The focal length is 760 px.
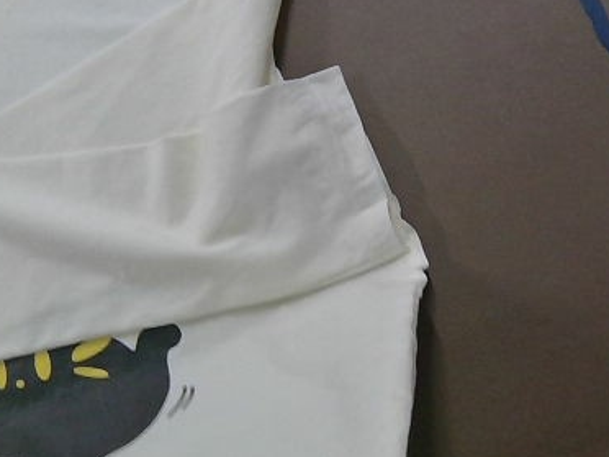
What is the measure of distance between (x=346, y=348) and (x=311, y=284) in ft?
0.144

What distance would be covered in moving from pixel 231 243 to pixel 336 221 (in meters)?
0.062

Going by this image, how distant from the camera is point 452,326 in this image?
1.373 feet

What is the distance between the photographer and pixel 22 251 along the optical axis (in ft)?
1.560

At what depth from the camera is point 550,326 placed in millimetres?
406

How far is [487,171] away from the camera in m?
0.425

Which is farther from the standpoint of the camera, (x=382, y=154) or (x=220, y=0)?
(x=220, y=0)

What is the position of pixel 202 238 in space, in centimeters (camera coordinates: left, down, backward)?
(5.9, 0.6, -44.5)

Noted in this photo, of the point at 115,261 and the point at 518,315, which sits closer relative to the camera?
the point at 518,315

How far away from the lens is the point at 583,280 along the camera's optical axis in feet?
1.328

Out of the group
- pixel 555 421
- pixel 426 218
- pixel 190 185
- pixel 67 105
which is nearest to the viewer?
pixel 555 421

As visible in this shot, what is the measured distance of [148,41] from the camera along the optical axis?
485 mm

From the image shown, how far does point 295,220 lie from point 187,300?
0.079 meters

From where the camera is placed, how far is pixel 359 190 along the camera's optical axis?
434mm

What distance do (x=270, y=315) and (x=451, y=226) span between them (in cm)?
11.5

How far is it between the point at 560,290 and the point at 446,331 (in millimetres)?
67

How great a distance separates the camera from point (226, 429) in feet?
1.361

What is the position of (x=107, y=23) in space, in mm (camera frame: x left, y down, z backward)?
(125, -130, -494)

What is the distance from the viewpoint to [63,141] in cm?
49.0

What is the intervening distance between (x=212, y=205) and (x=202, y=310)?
0.202 feet

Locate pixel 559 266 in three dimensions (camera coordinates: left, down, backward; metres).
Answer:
(-0.140, 0.021, -0.409)

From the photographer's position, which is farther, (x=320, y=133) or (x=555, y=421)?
(x=320, y=133)

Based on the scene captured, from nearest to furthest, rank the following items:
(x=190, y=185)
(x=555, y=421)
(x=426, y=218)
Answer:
(x=555, y=421)
(x=426, y=218)
(x=190, y=185)
